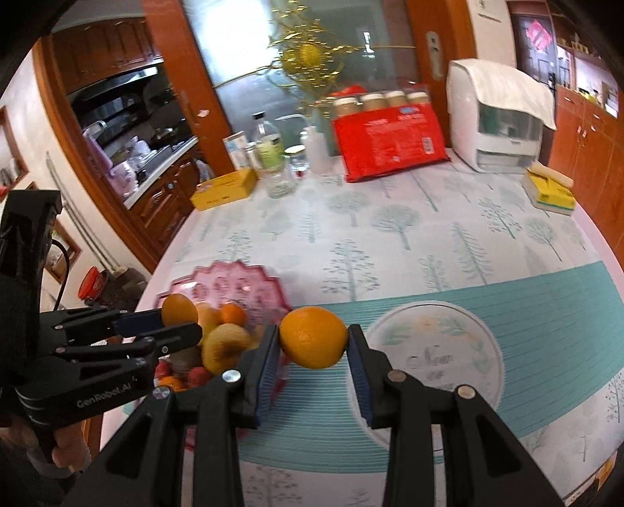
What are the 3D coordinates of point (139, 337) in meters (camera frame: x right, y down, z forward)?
(-0.110, 0.043, 0.117)

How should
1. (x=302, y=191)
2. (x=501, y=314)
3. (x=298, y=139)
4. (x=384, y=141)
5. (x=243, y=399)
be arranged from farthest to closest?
(x=298, y=139), (x=302, y=191), (x=384, y=141), (x=501, y=314), (x=243, y=399)

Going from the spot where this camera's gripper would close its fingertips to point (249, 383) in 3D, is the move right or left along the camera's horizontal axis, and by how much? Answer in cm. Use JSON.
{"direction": "left", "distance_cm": 2.4}

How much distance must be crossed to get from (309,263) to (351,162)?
272mm

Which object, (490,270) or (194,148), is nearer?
(490,270)

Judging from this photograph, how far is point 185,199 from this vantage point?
1.550m

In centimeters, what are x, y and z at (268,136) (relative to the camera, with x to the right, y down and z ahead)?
(-12.2, -35.8, 56.9)

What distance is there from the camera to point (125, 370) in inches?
3.18

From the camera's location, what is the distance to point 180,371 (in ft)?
0.864

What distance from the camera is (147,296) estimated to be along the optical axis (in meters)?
0.456

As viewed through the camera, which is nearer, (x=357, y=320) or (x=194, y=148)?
(x=357, y=320)

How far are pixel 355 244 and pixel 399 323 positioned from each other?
6.53 inches

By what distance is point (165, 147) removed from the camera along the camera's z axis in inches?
53.47

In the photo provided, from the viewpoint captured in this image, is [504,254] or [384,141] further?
[384,141]

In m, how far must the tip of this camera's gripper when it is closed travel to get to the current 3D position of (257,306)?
0.210

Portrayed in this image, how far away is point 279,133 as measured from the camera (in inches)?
24.72

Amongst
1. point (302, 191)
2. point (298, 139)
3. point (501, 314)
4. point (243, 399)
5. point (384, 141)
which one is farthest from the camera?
point (298, 139)

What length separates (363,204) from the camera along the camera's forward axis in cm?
47.5

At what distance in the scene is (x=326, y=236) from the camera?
435mm

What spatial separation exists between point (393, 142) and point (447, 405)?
548 mm

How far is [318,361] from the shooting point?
10.8cm

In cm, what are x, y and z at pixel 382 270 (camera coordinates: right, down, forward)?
(10.7, 0.3, 35.6)

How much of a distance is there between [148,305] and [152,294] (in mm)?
31

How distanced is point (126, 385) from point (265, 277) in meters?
0.238

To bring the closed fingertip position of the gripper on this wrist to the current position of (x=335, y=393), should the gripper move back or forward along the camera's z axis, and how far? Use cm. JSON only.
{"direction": "forward", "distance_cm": 12.6}

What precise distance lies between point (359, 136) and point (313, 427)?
0.541 meters

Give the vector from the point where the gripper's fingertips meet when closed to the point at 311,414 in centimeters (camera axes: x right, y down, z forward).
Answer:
(-0.2, 13.5, 11.4)
